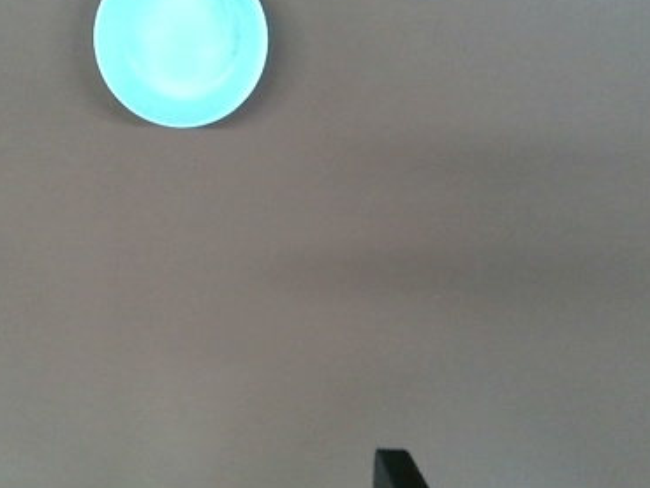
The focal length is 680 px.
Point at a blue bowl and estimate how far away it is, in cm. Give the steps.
Pixel: (178, 20)
Opposite edges: (94, 38), (266, 38)
Size in pixels = 266 - 94 = 172 px
Physical size ≈ 12.0 cm
Depth = focal length * physical size / size in pixels = 680 * 12.0 / 172 = 47.4 cm
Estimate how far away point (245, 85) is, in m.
0.49
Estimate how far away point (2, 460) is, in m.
0.63
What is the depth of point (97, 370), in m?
0.60
